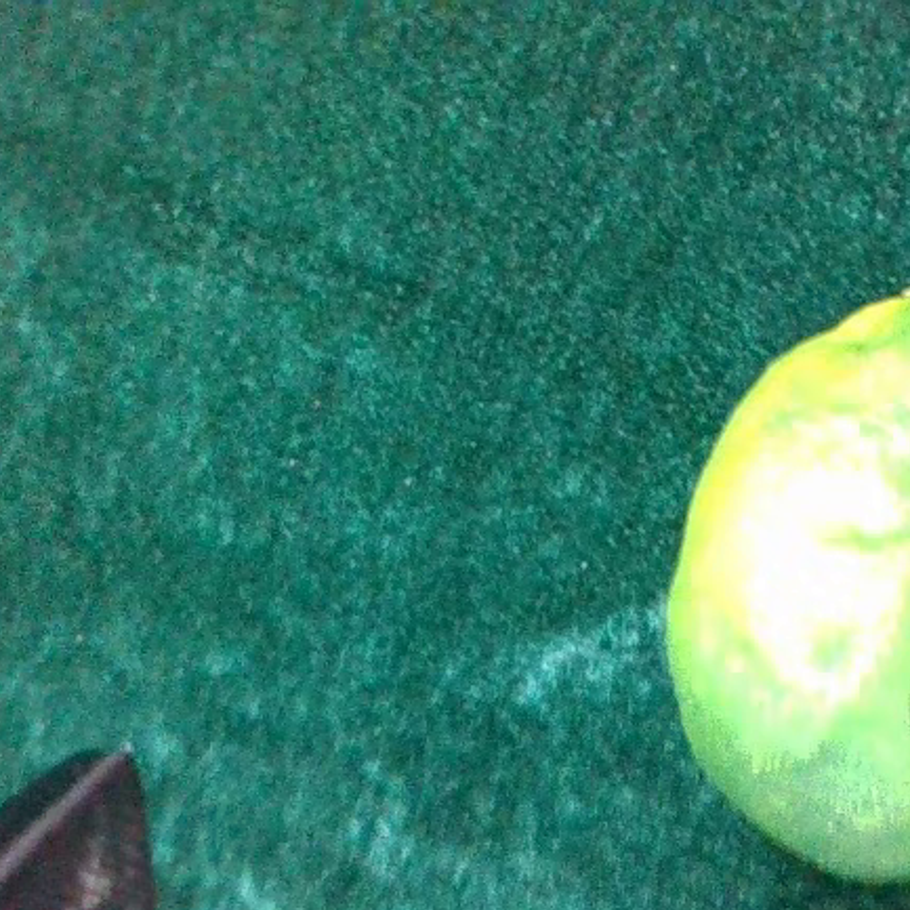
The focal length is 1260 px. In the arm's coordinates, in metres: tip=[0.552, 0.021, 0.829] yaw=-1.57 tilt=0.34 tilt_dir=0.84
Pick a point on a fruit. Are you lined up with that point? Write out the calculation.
Fruit: at (892, 587)
Going straight down, the gripper lands at: (713, 686)
Error right in the image ≈ 0.023 m
Error up in the image ≈ 0.016 m
Image right, in the arm's axes = (cos(yaw), sin(yaw)) = (cos(-1.57), sin(-1.57)) = (0.001, -1.000)
Image up, in the arm's axes = (-sin(yaw), cos(yaw)) = (1.000, 0.001)
Move = error right × image right + error up × image up = 0.023 × (0.001, -1.000) + 0.016 × (1.000, 0.001) = (0.016, -0.023) m
Target = tip + move = (0.552, 0.021) + (0.016, -0.023) = (0.568, -0.002) m
Distance to move = √(0.016² + (-0.023)²) = 0.028 m
Lined up (within 0.02 m)? 0.028 ≥ 0.02, so no
